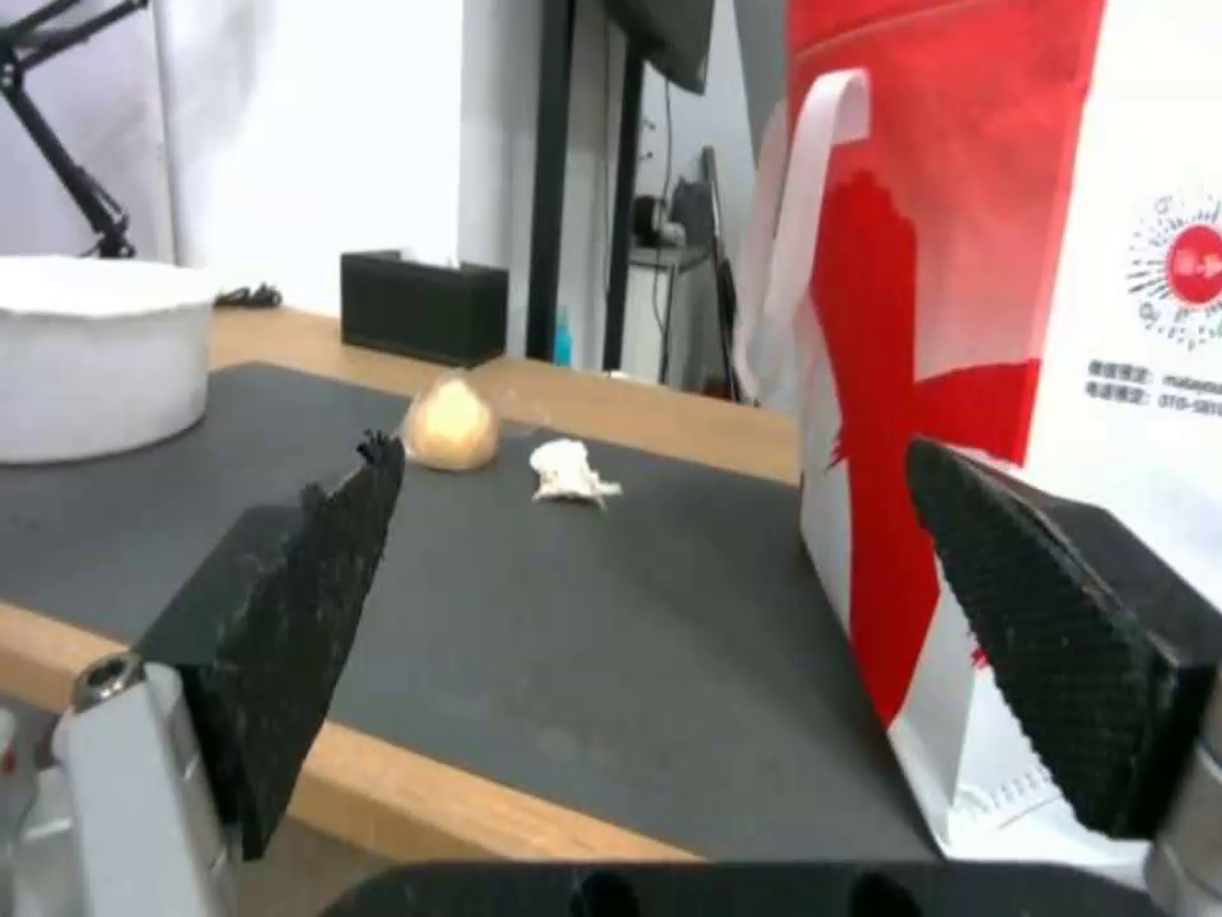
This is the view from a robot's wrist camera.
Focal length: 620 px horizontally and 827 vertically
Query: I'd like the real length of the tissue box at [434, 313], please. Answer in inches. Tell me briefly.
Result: Best guess, 8.8 inches.
